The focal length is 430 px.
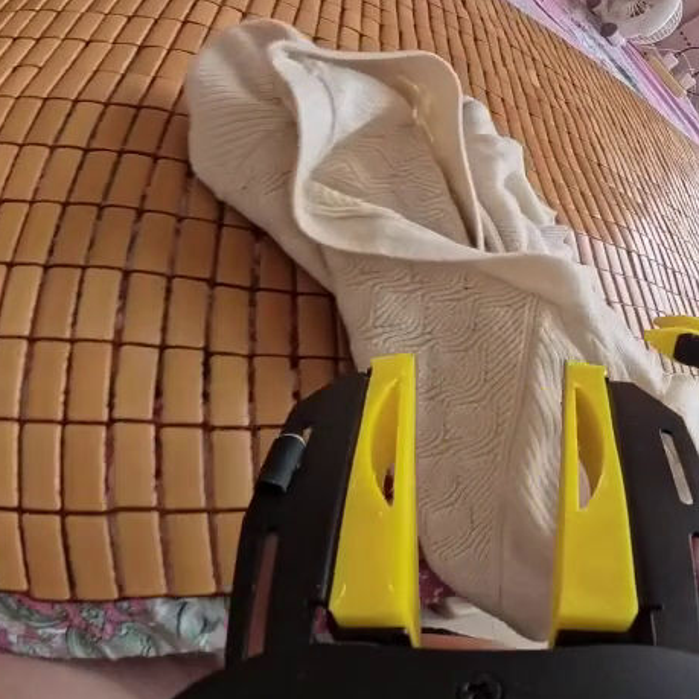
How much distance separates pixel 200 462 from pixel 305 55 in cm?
22.6

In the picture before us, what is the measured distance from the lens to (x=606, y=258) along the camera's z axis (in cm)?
40.6

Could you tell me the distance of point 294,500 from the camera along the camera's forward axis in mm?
84

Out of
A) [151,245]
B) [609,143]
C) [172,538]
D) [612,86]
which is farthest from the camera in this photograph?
[612,86]

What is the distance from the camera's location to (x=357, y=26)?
39.5 cm

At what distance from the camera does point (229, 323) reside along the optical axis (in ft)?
0.798

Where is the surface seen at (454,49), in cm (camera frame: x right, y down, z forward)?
(10.4, -38.0, 45.6)

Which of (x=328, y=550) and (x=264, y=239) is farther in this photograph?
(x=264, y=239)

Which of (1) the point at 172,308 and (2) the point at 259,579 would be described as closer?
(2) the point at 259,579

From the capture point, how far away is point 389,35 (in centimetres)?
41.3

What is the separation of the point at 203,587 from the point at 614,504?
0.195 metres

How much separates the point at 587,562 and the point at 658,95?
4.466 feet

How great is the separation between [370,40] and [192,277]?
33.6cm

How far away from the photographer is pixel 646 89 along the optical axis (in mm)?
815

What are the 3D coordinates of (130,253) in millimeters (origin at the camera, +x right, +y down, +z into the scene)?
(-127, -52, 234)

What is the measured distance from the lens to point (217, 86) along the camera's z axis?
0.747 feet

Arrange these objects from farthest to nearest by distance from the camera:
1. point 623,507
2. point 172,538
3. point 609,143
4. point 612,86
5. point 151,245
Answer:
point 612,86
point 609,143
point 151,245
point 172,538
point 623,507

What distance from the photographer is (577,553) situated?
0.060 m

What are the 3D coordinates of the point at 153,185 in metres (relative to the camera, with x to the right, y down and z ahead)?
(-0.127, -0.097, 0.251)

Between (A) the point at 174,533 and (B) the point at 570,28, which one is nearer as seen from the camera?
(A) the point at 174,533

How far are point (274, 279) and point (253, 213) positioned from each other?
0.040 meters

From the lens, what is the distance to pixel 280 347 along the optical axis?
0.248 metres
